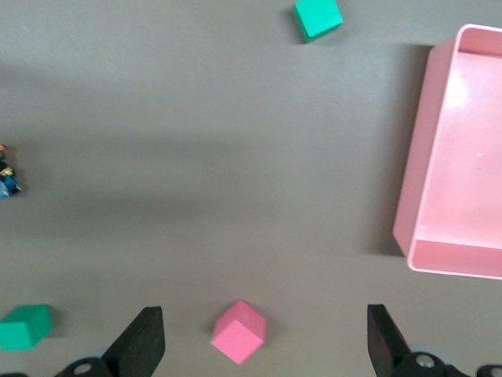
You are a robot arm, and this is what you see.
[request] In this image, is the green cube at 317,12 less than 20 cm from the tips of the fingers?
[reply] Nope.
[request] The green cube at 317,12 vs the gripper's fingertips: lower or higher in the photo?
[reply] Higher.
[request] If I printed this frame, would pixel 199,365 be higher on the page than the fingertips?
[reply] Nope.
